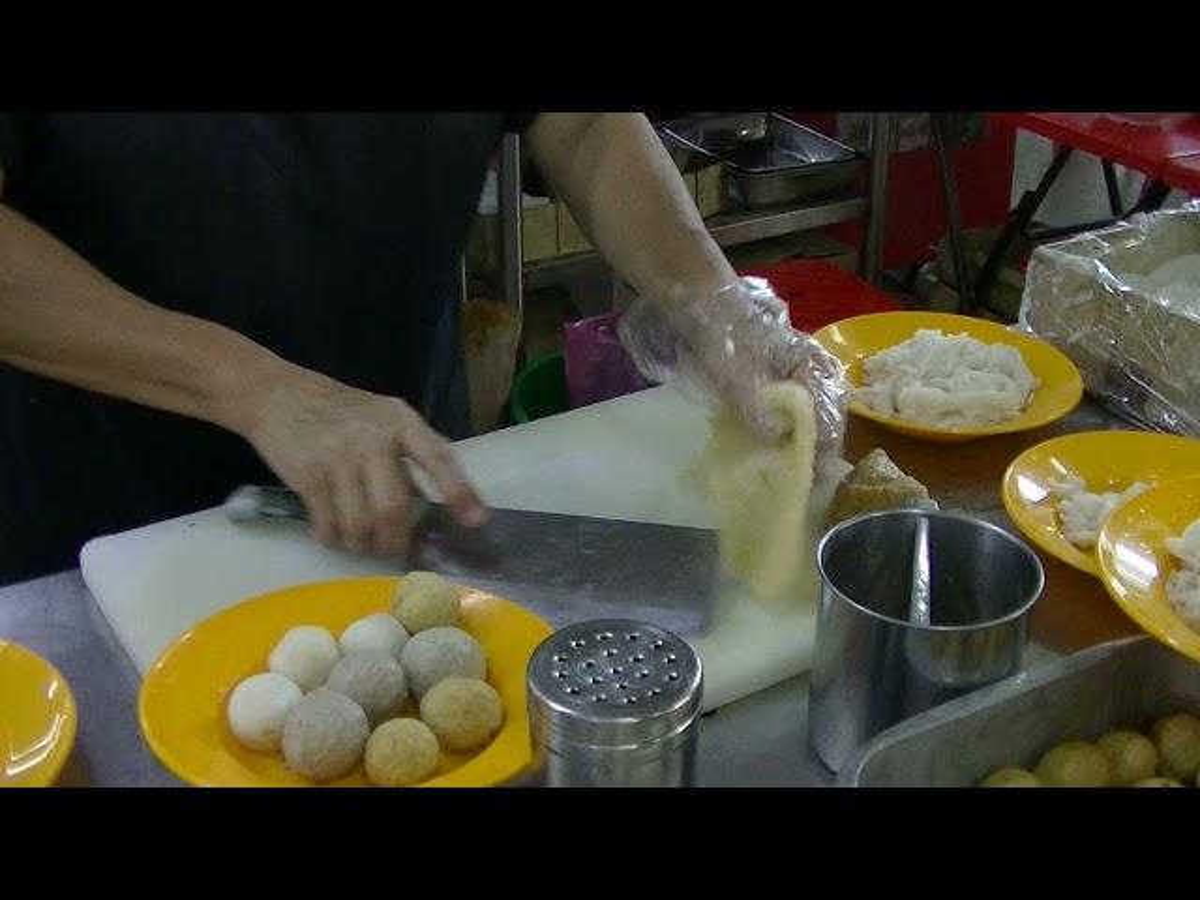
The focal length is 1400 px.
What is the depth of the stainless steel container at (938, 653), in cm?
85.9
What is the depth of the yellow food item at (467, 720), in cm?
84.6
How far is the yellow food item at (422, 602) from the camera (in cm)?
94.5
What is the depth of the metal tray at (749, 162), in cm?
254.1
